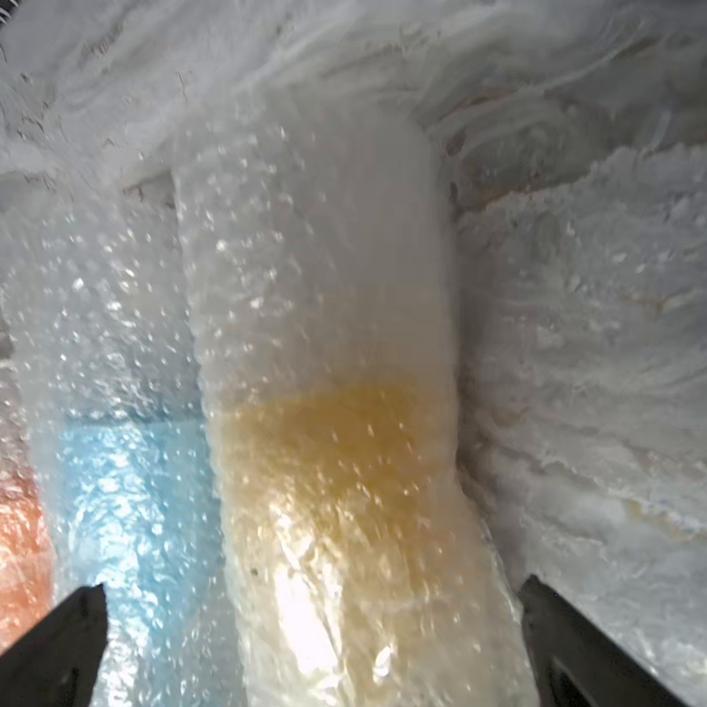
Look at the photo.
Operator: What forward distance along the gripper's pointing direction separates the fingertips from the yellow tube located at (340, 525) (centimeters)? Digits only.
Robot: 3.1
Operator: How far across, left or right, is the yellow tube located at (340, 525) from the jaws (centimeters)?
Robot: right 0.5
